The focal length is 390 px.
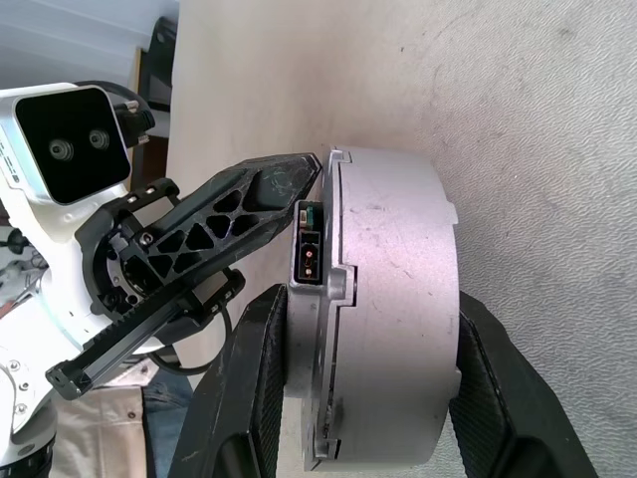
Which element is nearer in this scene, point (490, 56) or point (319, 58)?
point (490, 56)

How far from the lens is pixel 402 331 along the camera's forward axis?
7.0 centimetres

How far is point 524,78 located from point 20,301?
0.238 m

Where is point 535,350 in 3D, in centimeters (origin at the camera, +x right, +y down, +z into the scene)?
(5.8, 2.9, 10.0)

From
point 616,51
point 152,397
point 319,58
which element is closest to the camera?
point 616,51

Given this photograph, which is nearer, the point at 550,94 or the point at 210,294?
the point at 550,94

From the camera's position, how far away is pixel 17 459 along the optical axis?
23.0cm

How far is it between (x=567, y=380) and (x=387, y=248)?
59 millimetres

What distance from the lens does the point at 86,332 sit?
18.5 centimetres

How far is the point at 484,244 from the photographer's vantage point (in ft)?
0.381

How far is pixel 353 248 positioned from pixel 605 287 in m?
0.061

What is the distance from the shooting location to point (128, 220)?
135 mm

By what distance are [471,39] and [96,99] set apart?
0.138 meters

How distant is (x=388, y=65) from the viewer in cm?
16.4

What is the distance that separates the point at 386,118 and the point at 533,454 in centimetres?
13.2

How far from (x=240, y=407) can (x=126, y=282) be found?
4.14 inches

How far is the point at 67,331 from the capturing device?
188mm

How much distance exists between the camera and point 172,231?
5.19 inches

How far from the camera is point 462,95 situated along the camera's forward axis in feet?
0.424

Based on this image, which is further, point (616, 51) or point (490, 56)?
point (490, 56)

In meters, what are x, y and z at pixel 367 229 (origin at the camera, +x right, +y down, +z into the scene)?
(0.011, -0.001, 0.078)

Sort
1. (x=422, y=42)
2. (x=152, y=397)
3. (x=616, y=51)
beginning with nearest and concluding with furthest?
1. (x=616, y=51)
2. (x=422, y=42)
3. (x=152, y=397)

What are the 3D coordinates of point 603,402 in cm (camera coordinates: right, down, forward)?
(6.5, 3.7, 8.6)
